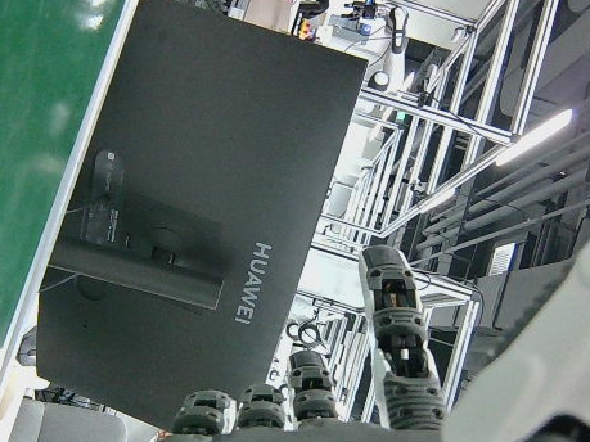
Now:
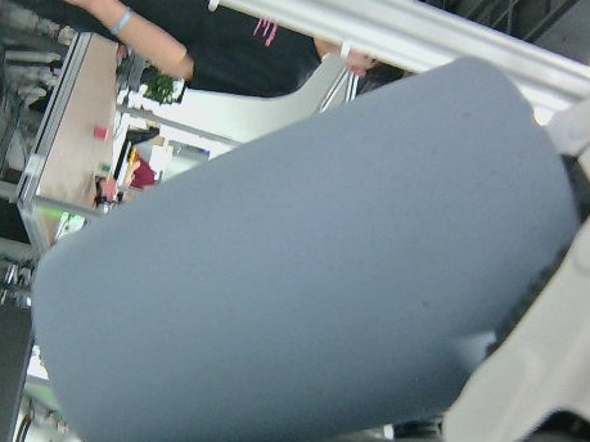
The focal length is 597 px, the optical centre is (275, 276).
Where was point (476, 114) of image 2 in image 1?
out of view
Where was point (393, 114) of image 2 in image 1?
out of view
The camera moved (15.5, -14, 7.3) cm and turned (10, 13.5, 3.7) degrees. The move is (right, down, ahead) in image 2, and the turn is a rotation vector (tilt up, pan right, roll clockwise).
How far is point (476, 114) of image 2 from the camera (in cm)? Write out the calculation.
Match in image 1: out of view, so can't triangulate
Depth by eye ≈ 10.2 cm
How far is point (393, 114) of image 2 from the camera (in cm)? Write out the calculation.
Match in image 1: out of view, so can't triangulate
Depth by eye ≈ 10.7 cm
